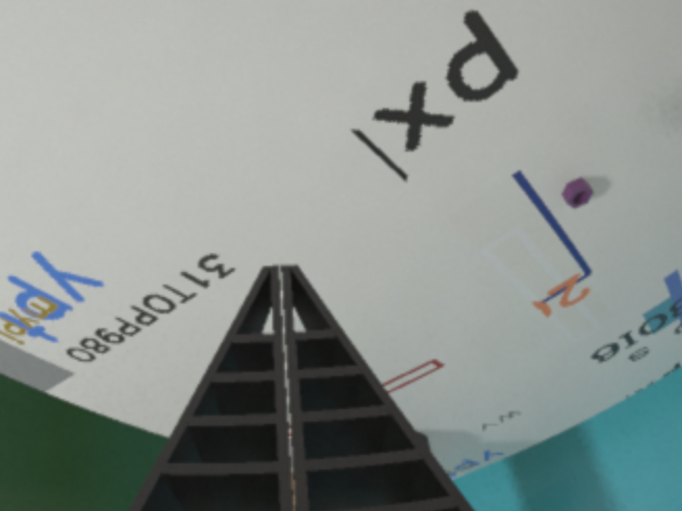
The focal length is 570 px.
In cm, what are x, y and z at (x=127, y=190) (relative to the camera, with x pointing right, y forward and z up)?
(-6.2, 15.8, 1.8)

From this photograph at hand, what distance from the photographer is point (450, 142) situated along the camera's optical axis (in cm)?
16.5

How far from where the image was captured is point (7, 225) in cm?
16.1

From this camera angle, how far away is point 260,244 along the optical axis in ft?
0.609

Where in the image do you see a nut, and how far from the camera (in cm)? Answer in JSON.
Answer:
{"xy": [576, 194], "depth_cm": 18.7}

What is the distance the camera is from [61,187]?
0.503ft

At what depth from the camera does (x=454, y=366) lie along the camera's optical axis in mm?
282

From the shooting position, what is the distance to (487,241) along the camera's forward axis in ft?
0.676

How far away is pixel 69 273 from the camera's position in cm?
18.3

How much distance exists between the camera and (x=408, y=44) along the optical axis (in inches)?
5.38

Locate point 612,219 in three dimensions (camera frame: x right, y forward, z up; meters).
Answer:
(0.109, 0.212, 0.011)
